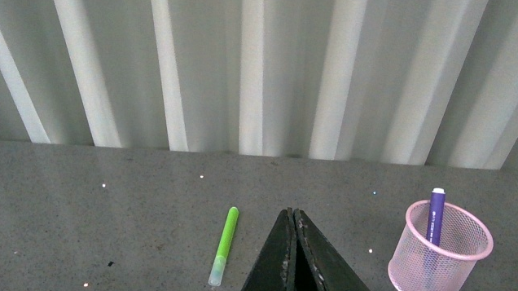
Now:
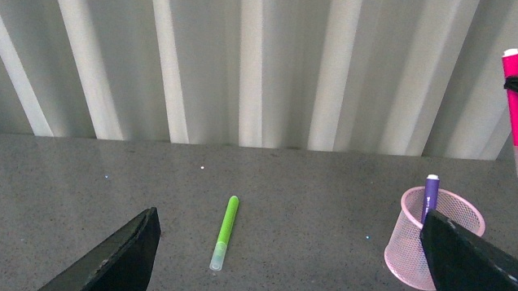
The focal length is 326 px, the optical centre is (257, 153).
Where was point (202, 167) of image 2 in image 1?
[201, 176]
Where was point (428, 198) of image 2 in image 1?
[434, 212]
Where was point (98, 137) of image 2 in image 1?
[96, 144]
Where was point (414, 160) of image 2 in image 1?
[417, 169]
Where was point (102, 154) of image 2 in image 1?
[99, 162]
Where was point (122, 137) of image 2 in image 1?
[120, 144]
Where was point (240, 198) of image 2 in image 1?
[240, 209]
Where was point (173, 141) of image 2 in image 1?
[172, 149]
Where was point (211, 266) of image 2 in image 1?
[210, 282]
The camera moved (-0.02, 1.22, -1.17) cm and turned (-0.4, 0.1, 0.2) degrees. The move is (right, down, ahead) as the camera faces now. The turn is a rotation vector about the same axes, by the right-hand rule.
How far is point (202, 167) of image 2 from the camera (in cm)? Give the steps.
In image 1: (201, 176)
Lens distortion: small
Corrected for the turn = (201, 176) rotated by (0.4, -0.1, -0.2) degrees = (201, 174)
Shift in y = 174 - 167 = 7 px, too small to triangulate
Depth: about 61.0 cm
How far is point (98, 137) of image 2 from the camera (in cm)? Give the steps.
In image 1: (96, 144)
Lens distortion: small
Corrected for the turn = (96, 144) rotated by (0.4, -0.1, -0.2) degrees = (95, 142)
Shift in y = 142 - 137 = 5 px, too small to triangulate
Depth: about 68.7 cm
